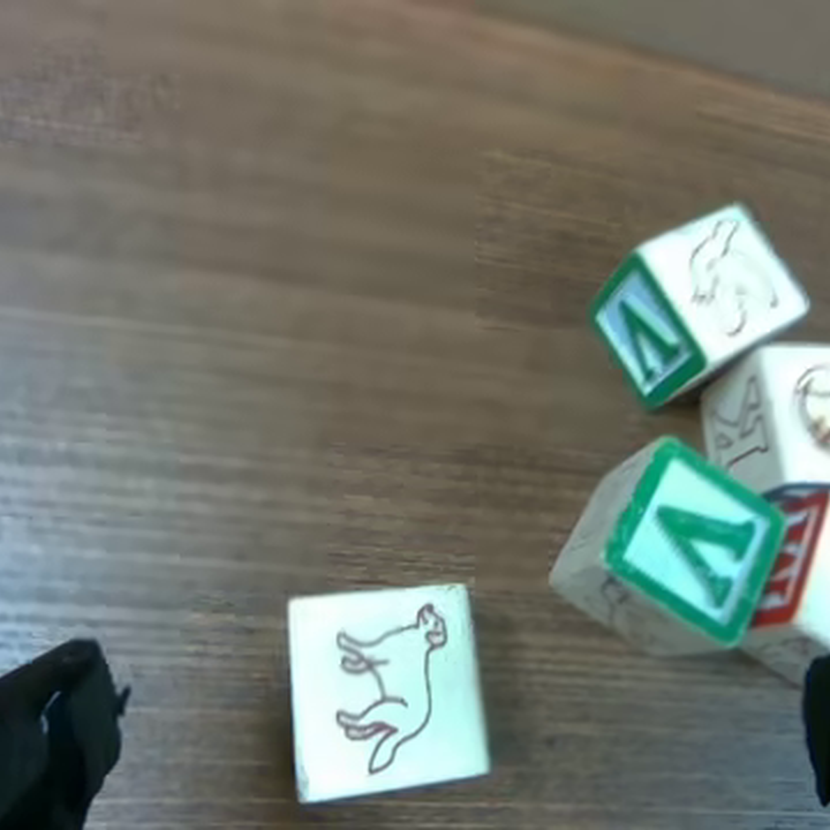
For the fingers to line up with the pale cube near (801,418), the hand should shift 7 centimeters to the right.
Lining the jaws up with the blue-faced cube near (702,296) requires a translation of 5 centimeters to the right and 3 centimeters up.
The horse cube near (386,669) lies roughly 3 centimeters from the fingertips.
